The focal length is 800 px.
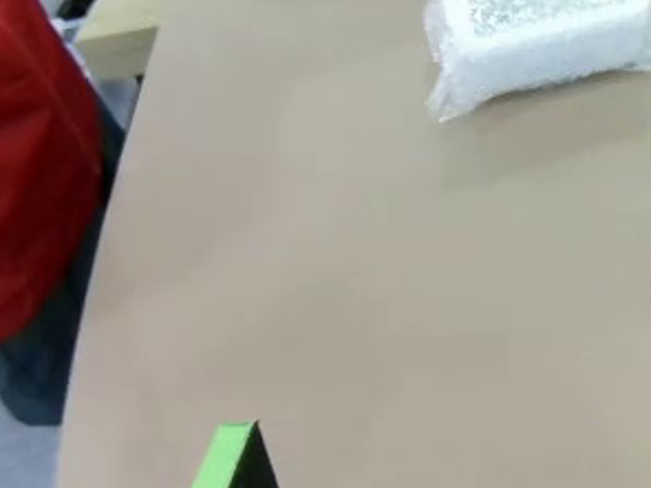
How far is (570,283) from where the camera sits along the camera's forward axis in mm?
468

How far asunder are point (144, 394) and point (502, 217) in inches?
10.19

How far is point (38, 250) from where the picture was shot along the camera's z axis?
0.70m

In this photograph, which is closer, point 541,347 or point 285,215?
point 541,347

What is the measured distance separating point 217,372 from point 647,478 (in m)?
0.27

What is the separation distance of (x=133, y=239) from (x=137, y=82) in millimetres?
1339

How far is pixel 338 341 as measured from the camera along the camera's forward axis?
0.49 m

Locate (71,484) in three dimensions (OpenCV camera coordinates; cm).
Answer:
(-17.2, 15.7, 49.9)

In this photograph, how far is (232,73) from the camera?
0.62 meters

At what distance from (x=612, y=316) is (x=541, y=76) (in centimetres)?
17.2

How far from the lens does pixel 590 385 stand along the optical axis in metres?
0.44

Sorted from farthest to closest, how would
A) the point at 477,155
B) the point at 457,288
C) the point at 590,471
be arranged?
the point at 477,155, the point at 457,288, the point at 590,471

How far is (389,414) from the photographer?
0.46 m

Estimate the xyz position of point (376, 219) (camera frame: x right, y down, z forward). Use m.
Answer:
(0.033, -0.016, 0.526)

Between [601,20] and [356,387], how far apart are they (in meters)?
0.28

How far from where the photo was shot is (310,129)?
1.886 ft

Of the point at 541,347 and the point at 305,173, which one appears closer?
the point at 541,347

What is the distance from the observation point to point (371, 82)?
578 mm

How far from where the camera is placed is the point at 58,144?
2.237 feet

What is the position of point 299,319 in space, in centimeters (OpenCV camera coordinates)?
(-1.7, 4.7, 50.8)

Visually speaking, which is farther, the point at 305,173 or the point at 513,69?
the point at 305,173

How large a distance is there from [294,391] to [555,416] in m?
0.16

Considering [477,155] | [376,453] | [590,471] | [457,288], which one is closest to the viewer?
[590,471]
